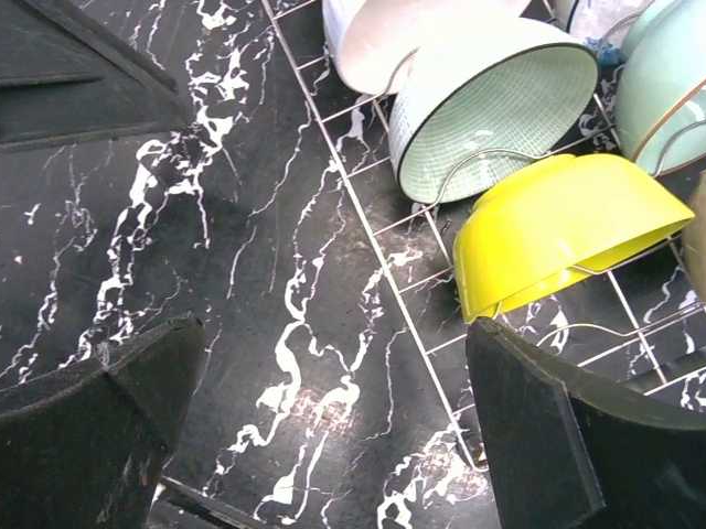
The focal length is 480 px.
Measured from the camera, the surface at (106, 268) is 34.2 cm away.
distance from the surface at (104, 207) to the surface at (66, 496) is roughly 30.9 cm
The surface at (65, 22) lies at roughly 17.0 cm from the camera.
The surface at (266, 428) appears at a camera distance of 32.4 cm.
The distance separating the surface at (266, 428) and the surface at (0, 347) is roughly 20.1 cm.
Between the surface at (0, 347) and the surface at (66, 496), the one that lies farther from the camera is the surface at (0, 347).
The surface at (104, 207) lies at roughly 34.6 cm from the camera.
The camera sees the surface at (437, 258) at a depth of 32.8 cm.
